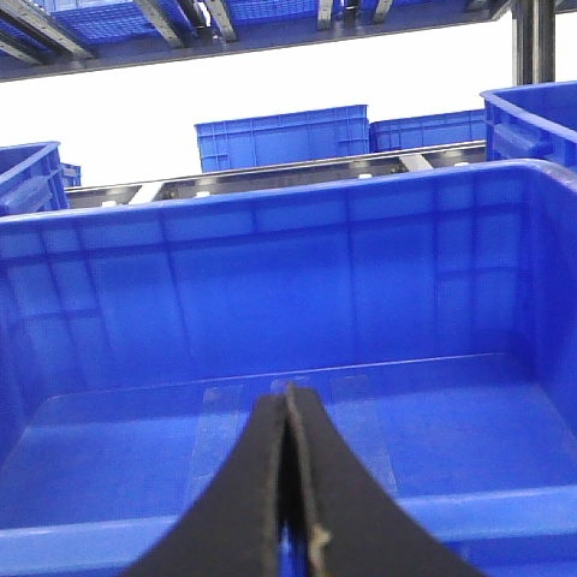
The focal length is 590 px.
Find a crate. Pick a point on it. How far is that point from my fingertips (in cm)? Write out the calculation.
Where the fingertips would meet: pixel (286, 435), depth ≈ 11.7 cm
Crate: pixel (328, 132), depth ≈ 130.7 cm
Forward = object depth − fingertip depth = 130.7 − 11.7 = 119.0 cm
Right of the fingertips ≈ 10.0 cm
Down from the fingertips ≈ -35.0 cm
Distance = √(forward² + right² + down²) = √(119.0² + 10.0² + (-35.0)²) = 124.4 cm
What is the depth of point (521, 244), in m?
0.428
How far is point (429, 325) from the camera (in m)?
0.462
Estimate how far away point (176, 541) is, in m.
0.068
